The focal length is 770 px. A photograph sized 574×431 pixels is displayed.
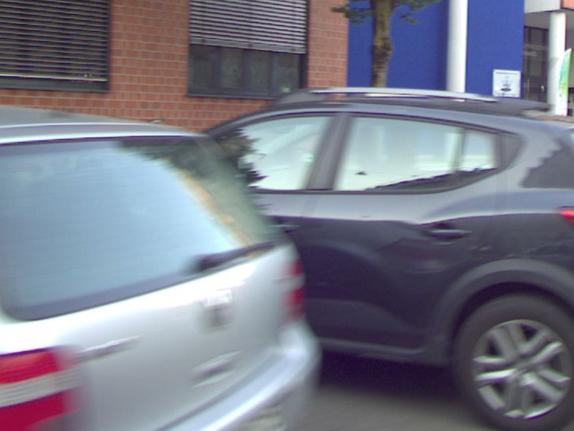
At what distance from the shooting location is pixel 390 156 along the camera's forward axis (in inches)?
162

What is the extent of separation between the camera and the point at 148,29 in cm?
1203

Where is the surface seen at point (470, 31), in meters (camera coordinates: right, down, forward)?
(4.18, -4.01, 16.91)

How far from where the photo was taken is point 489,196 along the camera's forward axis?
3636mm

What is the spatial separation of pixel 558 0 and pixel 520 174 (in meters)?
16.0

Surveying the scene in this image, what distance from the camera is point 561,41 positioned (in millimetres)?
18056

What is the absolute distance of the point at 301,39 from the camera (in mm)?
13659

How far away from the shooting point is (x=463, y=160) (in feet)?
12.3

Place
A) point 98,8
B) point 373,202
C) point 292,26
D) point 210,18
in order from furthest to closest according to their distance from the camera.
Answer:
point 292,26 > point 210,18 > point 98,8 > point 373,202

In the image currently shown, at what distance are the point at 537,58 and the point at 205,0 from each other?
13932 mm

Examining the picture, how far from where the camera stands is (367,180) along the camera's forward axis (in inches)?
160

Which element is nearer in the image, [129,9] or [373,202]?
[373,202]

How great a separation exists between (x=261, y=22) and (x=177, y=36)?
160 centimetres

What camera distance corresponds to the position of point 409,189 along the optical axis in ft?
12.4

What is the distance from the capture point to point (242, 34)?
1305cm

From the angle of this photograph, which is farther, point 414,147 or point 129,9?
point 129,9

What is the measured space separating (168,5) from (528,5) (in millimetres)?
10432

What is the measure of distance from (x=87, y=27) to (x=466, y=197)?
9103 millimetres

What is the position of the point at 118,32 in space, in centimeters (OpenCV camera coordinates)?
(-251, -266, 1178)

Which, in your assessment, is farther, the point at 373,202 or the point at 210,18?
the point at 210,18

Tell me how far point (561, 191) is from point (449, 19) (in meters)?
13.8

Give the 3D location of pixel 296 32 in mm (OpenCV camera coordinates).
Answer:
(184, -3164, 13731)

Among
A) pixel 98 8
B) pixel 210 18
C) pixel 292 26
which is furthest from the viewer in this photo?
pixel 292 26
